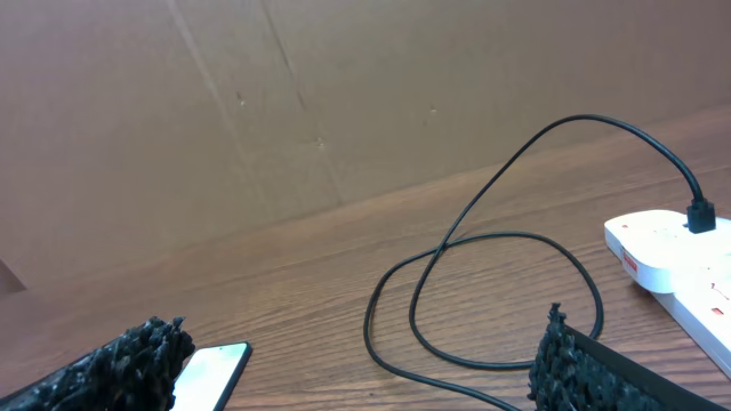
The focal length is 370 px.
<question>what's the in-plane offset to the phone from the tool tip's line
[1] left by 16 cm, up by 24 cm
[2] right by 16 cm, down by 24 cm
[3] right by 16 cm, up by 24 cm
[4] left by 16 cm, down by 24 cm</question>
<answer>4</answer>
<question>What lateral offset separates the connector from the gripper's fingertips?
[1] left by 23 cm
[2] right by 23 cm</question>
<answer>2</answer>
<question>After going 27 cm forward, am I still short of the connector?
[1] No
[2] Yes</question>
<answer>1</answer>
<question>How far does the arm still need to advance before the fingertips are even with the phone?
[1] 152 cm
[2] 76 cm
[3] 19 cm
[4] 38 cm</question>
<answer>3</answer>
